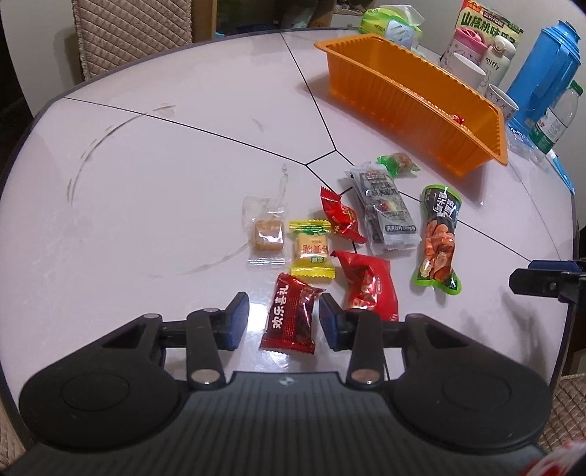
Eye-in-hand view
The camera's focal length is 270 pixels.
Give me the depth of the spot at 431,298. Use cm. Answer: Close to 20.3 cm.
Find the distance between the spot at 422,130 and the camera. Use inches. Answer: It's roughly 11.2 in from the lens.
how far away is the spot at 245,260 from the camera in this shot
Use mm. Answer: Close to 198 mm.
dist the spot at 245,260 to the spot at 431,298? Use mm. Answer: Somewhere around 156 mm.
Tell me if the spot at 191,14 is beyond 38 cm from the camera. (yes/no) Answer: Yes.
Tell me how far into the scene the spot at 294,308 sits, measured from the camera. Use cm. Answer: I'd estimate 16.7 cm.
